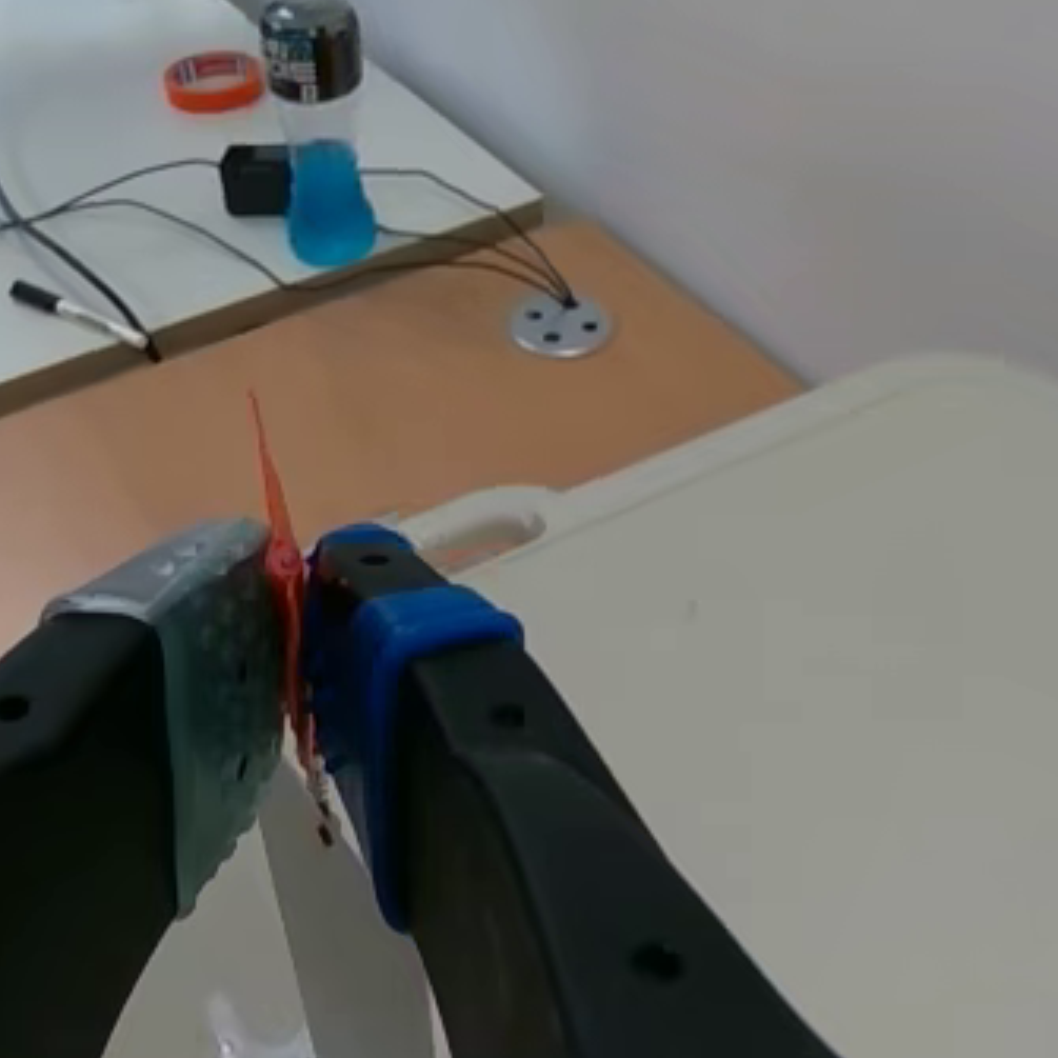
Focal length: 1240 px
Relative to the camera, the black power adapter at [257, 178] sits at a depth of 97.9 cm.
